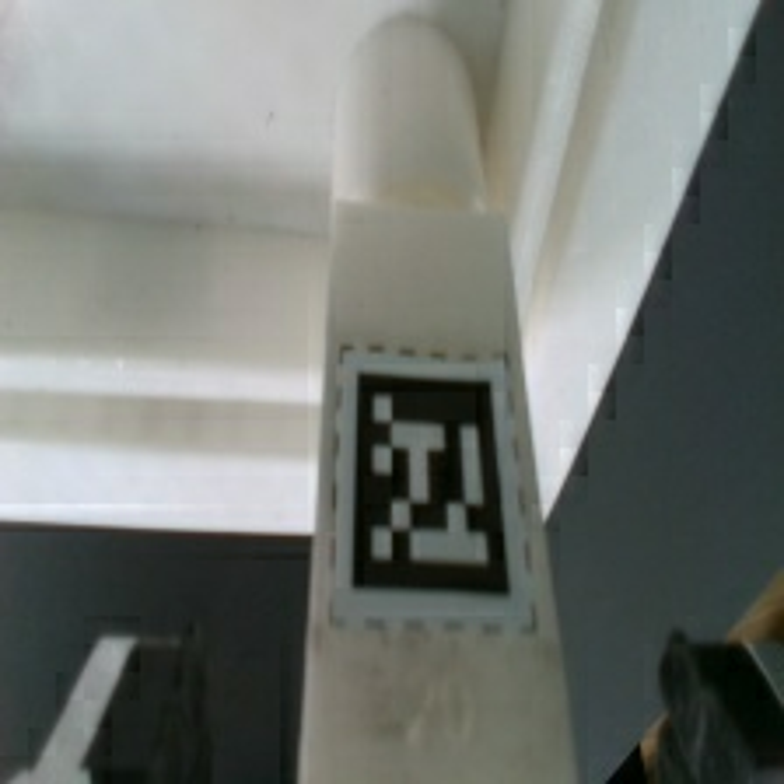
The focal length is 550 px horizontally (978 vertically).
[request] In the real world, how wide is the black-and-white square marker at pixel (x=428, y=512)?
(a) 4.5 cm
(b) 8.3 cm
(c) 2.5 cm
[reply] (c)
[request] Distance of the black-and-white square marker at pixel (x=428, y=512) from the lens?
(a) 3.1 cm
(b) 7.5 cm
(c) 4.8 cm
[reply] (b)
